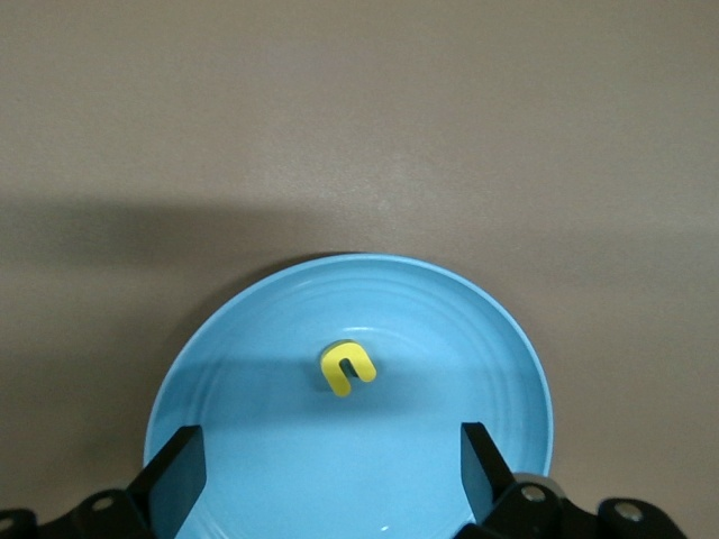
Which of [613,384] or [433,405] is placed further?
[613,384]

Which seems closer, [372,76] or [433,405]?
[372,76]

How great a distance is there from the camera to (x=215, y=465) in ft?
0.69

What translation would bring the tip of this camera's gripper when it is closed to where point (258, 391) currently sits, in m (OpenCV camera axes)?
(-0.040, -0.001, 0.049)

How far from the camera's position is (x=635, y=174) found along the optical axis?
24.1 cm

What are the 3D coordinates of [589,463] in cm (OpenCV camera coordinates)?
(13.6, 11.5, 25.8)

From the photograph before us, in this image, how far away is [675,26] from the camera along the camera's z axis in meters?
0.23

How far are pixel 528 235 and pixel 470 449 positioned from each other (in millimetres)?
137

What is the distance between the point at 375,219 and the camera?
0.716 ft

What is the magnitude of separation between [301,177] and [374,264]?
0.06m

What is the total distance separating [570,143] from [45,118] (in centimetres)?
25.4

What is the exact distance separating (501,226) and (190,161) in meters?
0.16

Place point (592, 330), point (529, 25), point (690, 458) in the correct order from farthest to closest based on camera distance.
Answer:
point (690, 458) → point (592, 330) → point (529, 25)

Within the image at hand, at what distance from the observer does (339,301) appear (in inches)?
8.34

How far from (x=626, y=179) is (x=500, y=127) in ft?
0.27

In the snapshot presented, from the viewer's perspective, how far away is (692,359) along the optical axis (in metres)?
0.26

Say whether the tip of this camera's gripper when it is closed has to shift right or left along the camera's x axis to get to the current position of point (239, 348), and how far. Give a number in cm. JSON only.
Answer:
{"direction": "left", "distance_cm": 4.7}

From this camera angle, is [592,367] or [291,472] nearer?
[291,472]

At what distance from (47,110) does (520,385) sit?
25.7cm

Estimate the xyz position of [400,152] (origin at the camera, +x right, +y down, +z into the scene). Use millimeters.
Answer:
(19, -59, 217)

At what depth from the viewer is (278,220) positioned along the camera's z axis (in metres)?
0.21

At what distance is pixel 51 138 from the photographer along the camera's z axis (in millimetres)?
189

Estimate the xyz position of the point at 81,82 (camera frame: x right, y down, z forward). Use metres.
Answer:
(-0.123, -0.083, 0.189)

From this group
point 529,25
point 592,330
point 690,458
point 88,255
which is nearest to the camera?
point 88,255

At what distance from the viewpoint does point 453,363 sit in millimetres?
228

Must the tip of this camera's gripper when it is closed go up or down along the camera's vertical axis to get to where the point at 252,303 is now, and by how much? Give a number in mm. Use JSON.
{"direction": "up", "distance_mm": 45}

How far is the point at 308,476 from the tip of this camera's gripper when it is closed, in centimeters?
7.7
